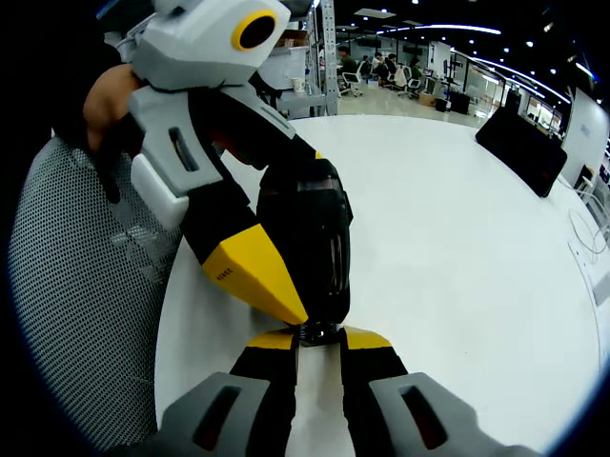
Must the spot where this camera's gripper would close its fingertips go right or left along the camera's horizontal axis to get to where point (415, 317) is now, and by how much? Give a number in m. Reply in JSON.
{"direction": "right", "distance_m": 0.068}

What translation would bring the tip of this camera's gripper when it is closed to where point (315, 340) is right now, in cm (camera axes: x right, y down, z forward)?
(-0.3, 0.2, -1.6)

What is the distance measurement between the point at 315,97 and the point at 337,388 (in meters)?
0.955

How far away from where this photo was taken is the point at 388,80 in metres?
3.379

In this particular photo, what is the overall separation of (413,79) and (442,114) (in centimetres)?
126.1

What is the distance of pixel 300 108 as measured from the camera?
2.547ft

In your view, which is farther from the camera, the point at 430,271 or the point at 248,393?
the point at 430,271

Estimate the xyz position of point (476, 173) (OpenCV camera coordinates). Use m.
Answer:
(0.259, -0.095, 0.233)

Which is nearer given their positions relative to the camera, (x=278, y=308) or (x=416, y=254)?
(x=278, y=308)

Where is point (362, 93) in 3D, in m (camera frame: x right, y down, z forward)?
(1.033, -2.904, 3.376)

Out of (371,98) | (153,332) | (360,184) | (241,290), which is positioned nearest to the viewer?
(241,290)

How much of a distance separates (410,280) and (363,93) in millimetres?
4537

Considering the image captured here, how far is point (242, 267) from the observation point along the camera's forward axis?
0.065 metres

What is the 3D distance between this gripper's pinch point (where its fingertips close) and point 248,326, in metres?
0.050

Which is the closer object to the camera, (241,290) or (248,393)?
(248,393)

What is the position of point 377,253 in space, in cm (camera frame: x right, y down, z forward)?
(5.3, 1.6, 15.9)

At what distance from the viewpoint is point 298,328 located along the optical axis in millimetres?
108

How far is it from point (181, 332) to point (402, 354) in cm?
16.3

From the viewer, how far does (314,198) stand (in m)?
0.086

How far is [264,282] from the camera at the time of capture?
0.070 m

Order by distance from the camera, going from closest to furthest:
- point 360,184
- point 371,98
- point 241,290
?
point 241,290
point 360,184
point 371,98

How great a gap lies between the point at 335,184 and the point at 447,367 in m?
0.139

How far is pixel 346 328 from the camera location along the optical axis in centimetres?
9.9

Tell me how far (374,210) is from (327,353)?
0.136m

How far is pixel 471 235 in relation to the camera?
16.0 centimetres

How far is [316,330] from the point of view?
111mm

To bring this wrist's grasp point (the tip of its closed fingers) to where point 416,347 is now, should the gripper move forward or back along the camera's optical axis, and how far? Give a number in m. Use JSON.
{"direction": "back", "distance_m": 0.020}
